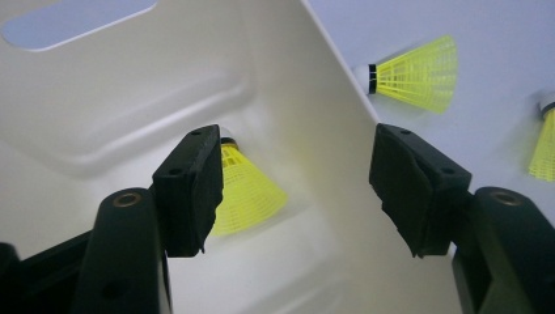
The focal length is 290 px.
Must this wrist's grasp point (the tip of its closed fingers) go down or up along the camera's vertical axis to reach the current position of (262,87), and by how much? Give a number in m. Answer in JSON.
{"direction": "up", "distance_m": 0.069}

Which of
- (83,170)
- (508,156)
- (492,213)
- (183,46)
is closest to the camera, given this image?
(492,213)

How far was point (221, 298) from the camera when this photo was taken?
0.224 m

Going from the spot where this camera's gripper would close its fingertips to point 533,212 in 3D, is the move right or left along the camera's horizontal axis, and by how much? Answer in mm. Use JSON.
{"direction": "right", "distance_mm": 50}

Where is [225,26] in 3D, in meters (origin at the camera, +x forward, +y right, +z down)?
(0.198, -0.036, -0.091)

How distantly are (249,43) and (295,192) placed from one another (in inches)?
4.86

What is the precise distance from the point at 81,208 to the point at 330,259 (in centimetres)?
20.5

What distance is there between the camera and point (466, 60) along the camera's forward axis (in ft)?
0.927

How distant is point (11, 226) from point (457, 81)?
397 millimetres

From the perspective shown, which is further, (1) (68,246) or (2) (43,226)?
(2) (43,226)

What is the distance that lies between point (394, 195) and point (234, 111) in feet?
0.604

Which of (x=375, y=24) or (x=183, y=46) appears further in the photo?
(x=375, y=24)

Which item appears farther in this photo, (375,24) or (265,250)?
(375,24)

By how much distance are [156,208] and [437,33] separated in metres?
0.320

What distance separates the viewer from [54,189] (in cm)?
21.4

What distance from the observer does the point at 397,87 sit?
0.795ft

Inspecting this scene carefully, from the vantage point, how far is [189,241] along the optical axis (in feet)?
0.257

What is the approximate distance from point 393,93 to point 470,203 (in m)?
0.194

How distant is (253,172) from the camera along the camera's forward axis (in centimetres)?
22.8

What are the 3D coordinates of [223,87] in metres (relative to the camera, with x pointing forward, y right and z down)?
(0.253, -0.048, -0.063)

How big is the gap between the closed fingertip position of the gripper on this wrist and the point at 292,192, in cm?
12.9

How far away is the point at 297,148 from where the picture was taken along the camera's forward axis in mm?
235

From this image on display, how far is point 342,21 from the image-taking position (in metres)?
0.282

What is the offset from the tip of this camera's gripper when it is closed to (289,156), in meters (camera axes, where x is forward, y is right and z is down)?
(0.129, 0.001, -0.008)

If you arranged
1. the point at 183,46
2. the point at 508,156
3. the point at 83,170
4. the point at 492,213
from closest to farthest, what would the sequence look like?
the point at 492,213 < the point at 183,46 < the point at 83,170 < the point at 508,156

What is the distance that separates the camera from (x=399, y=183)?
0.295 ft

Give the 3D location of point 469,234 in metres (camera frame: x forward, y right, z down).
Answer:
(0.069, 0.047, 0.019)
